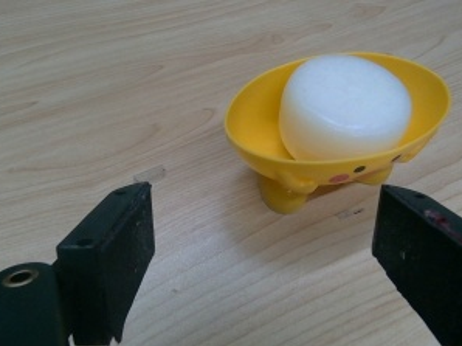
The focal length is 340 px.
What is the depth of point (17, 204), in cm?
19.9
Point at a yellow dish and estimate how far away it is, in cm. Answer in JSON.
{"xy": [251, 132], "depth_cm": 18.6}
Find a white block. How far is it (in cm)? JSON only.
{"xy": [344, 104], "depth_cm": 16.0}
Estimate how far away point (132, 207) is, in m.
0.085
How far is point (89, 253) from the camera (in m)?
0.066
